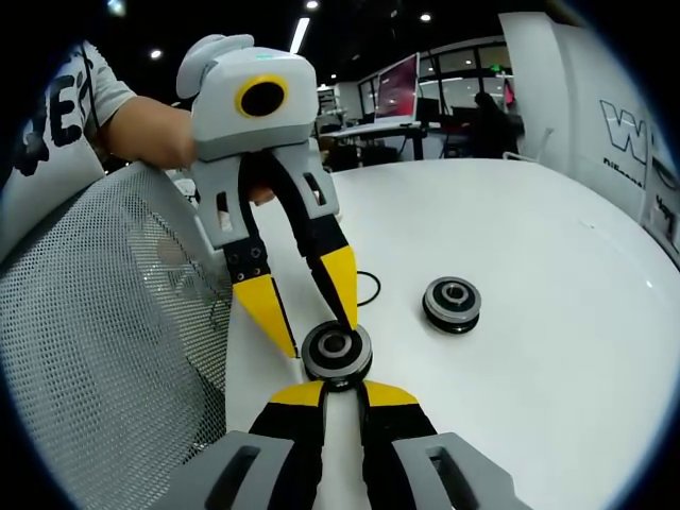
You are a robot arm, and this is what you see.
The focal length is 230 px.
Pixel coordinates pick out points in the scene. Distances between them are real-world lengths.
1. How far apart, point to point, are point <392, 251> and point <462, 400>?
0.156 m
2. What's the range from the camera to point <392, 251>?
0.223 m
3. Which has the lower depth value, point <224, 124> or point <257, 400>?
point <224, 124>
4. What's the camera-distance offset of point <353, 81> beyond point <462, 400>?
3.452 m
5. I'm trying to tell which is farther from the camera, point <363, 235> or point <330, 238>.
point <363, 235>
